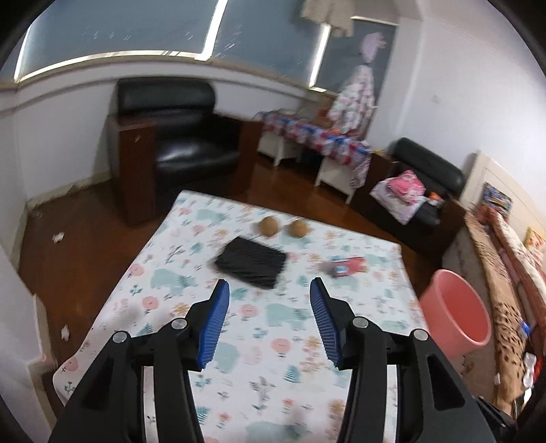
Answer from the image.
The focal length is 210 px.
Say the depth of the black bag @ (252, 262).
31.0 centimetres
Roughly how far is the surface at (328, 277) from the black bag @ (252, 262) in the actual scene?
13.3 centimetres
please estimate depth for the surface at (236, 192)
143.5 centimetres
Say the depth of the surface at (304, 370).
20.5 centimetres
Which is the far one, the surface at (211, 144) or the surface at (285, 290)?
the surface at (211, 144)
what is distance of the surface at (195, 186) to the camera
112.5 centimetres
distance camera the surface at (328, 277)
34.1 centimetres
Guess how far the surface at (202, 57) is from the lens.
118.8 centimetres
